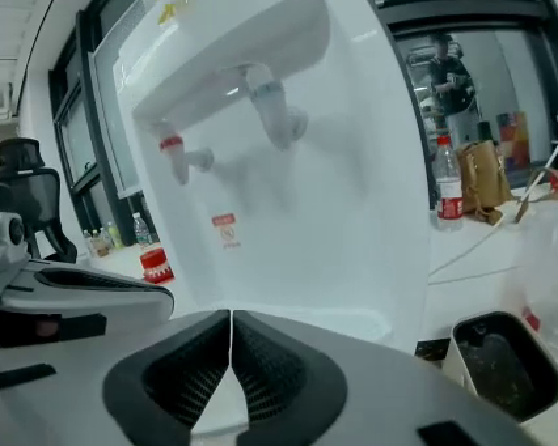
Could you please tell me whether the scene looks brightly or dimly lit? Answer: The scene looks brightly lit.
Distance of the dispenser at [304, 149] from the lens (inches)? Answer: It's 6.8 in away.
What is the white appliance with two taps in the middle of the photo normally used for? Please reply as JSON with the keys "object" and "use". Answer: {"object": "water dispenser", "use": "dispensing drinking water"}
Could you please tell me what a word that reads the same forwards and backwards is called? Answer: A palindrome
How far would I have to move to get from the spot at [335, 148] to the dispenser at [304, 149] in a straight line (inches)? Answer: I get 1.1 in.
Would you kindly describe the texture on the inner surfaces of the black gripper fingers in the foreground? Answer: A fine grid-like texture
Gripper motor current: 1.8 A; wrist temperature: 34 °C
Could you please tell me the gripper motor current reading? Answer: The gripper motor current is 1.8 A.
